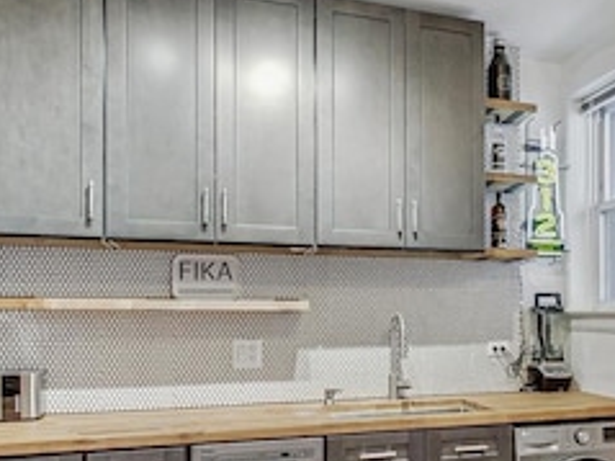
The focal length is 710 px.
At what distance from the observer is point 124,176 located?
3040mm

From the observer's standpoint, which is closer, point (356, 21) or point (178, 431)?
point (178, 431)

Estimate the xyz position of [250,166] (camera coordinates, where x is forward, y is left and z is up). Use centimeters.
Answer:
(313, 20, 24)

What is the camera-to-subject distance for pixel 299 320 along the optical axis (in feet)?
11.2

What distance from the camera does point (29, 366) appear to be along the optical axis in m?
3.22

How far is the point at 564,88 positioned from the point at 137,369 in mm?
2575

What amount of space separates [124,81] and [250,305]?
3.16 feet

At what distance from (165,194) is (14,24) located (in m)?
0.76

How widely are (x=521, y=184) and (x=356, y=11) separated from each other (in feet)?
3.53

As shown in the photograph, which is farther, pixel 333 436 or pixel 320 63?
pixel 320 63

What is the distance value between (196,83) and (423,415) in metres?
1.59

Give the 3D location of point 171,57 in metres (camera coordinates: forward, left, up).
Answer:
(3.13, 0.48, 0.64)

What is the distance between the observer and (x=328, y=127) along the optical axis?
3.21 meters

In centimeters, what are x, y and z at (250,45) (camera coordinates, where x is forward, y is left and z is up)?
(320, 19, 73)

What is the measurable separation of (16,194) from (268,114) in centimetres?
97

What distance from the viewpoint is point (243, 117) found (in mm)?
3158

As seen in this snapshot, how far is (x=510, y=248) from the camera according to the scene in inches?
134

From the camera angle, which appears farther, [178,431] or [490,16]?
[490,16]

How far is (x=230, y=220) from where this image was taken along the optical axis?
3.08m

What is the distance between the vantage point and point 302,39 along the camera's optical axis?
10.6 ft

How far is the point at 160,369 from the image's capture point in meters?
3.30
